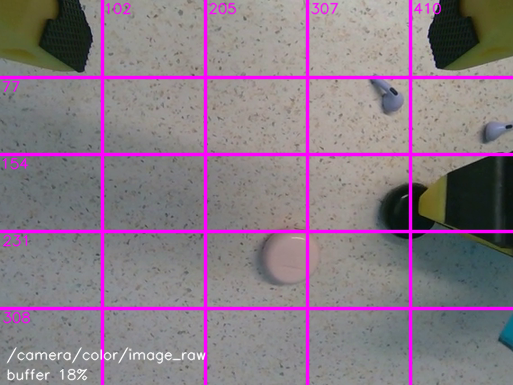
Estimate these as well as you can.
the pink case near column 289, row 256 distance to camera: 11.5 inches
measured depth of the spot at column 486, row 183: 8.6 inches
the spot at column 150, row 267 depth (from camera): 12.1 inches
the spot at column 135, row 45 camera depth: 10.1 inches
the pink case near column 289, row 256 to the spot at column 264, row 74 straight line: 5.8 inches
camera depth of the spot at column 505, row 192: 8.3 inches
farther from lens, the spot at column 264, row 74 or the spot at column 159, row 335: the spot at column 159, row 335
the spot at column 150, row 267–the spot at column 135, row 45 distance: 7.0 inches
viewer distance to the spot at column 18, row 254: 11.6 inches
